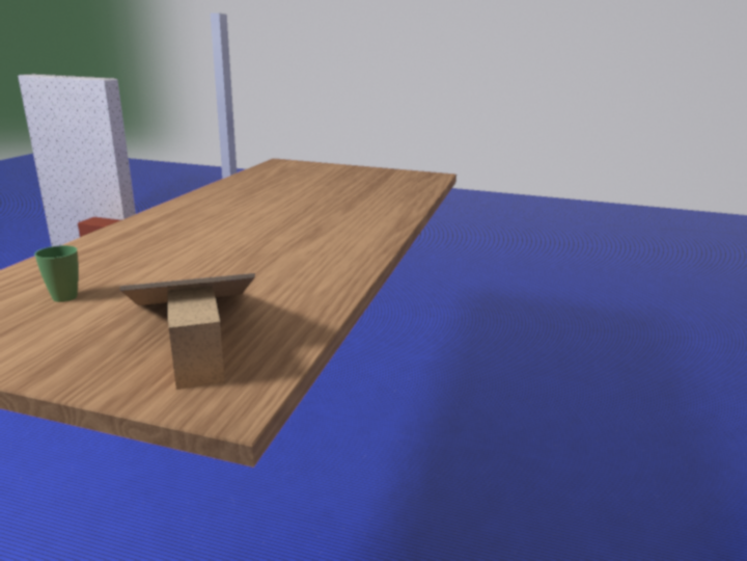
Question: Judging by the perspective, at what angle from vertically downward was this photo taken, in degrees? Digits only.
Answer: 67

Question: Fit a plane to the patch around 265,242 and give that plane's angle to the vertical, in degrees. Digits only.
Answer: 90

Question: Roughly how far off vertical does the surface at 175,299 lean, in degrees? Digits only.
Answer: 90

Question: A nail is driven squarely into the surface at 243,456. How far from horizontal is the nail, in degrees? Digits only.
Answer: 0

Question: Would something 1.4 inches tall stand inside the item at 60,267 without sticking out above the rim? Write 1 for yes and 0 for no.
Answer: 1

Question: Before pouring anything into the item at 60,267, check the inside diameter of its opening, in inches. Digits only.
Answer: 2.1

